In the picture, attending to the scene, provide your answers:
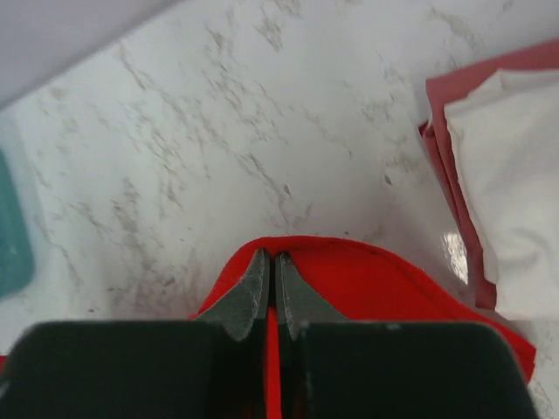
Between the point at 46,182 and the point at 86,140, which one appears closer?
the point at 86,140

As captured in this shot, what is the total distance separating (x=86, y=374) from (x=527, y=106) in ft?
1.10

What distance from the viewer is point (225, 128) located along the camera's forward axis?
48.5 cm

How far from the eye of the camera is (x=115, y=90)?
55.9 cm

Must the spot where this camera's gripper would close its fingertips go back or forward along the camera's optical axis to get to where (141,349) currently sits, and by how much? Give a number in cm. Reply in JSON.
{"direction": "back", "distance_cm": 11.7}

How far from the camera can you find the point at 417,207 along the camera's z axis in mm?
395

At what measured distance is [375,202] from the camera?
413 millimetres

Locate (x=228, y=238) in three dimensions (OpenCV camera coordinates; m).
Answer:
(-0.071, 0.040, 0.488)

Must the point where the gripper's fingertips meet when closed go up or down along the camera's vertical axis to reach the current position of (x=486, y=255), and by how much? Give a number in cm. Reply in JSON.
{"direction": "down", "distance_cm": 2.2}

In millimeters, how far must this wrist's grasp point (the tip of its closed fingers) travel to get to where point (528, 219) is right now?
238

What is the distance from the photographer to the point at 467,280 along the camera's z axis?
37.8 centimetres

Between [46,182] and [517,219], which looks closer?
[517,219]

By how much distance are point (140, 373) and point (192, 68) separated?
21.05 inches

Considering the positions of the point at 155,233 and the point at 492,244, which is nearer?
the point at 492,244

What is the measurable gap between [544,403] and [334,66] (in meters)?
0.44

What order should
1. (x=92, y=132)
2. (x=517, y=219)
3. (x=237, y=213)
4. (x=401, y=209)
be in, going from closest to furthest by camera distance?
(x=517, y=219) → (x=401, y=209) → (x=237, y=213) → (x=92, y=132)

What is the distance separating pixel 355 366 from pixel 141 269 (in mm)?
572

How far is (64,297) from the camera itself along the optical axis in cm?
61.8

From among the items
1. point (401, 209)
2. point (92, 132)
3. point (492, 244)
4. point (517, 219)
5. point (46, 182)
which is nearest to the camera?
point (517, 219)

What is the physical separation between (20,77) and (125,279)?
40.6 cm

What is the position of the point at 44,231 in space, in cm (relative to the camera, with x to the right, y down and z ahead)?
(-43.6, 4.0, 63.2)

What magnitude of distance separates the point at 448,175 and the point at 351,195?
11.9cm

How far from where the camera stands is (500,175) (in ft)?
0.91

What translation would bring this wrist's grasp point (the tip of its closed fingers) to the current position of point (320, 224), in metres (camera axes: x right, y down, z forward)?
(0.057, -0.002, 0.289)

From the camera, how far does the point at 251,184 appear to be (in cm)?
47.2

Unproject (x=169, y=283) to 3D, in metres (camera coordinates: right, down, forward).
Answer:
(-0.169, 0.113, 0.529)

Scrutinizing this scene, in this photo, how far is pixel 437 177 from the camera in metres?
0.39
